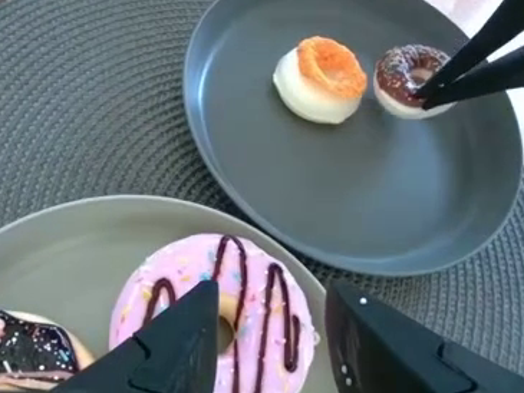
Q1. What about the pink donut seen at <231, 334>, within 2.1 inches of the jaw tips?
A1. No.

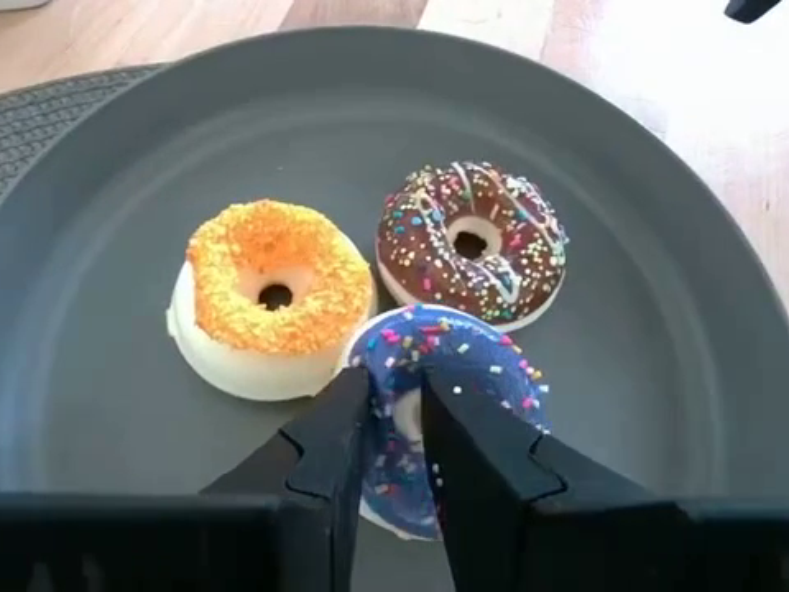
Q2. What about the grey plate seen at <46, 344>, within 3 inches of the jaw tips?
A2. No.

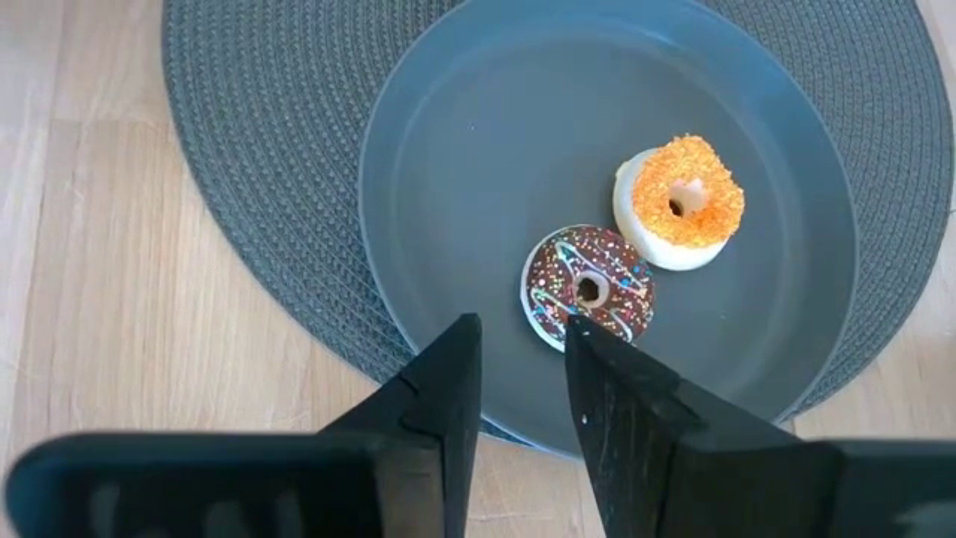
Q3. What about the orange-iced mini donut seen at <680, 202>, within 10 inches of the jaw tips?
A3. Yes.

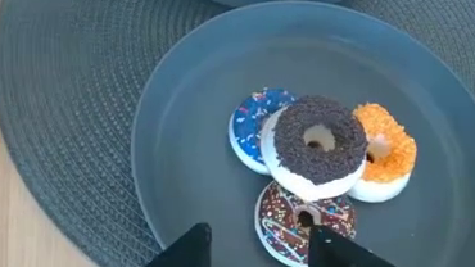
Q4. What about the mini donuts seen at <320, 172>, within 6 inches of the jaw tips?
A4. Yes.

